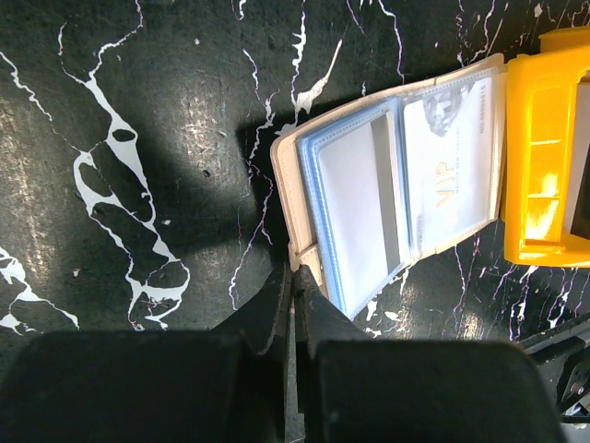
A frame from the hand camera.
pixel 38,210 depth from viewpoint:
5.0 inches
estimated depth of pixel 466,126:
7.3 inches
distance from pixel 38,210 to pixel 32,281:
1.1 inches
